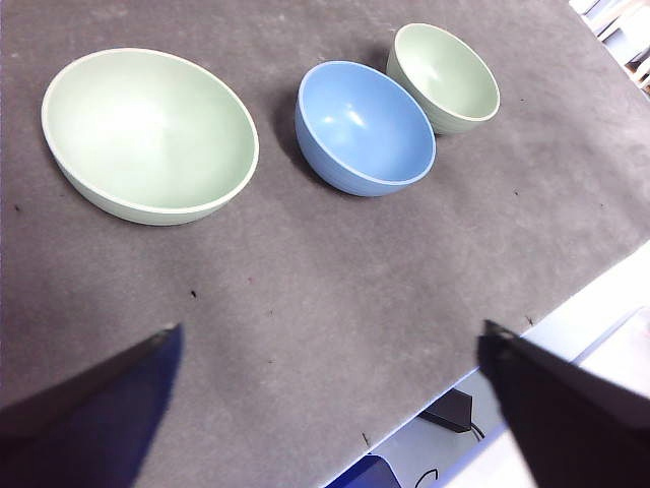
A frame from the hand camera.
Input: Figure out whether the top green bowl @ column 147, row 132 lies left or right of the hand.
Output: left
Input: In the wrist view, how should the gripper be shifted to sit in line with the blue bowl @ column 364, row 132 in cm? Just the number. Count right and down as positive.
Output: (3.2, -1.5)
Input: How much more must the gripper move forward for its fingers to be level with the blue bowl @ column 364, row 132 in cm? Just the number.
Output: 36.2
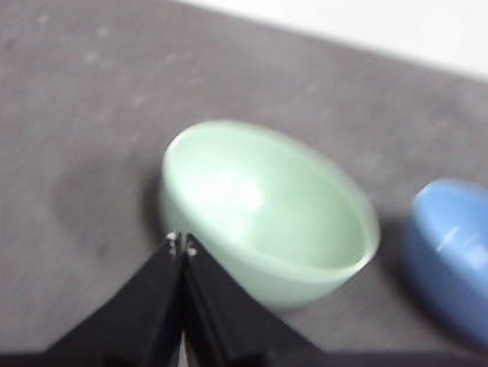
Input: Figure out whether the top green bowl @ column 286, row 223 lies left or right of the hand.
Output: right
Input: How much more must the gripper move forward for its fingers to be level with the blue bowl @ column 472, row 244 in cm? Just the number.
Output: 25.7
